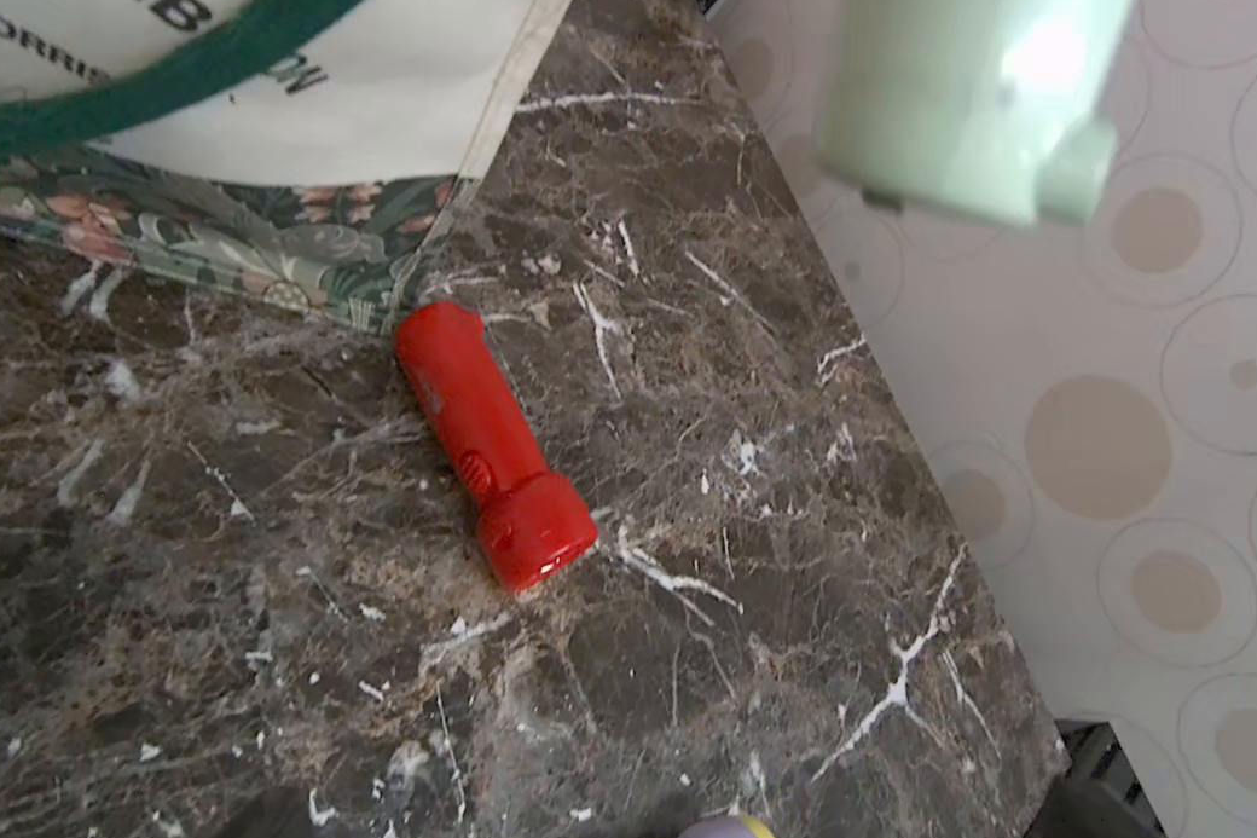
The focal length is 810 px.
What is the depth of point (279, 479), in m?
0.311
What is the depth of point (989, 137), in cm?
9.8
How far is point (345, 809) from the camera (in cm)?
27.4
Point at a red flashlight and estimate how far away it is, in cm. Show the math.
Location: (536, 531)
Endpoints: (421, 308), (557, 570)
Span in pixels = √((557 − 421)² + (570 − 308)²) = 295 px
True span ≈ 12.1 cm
Depth = focal length × true span / span in pixels = 810 × 12.1 / 295 = 33.2 cm
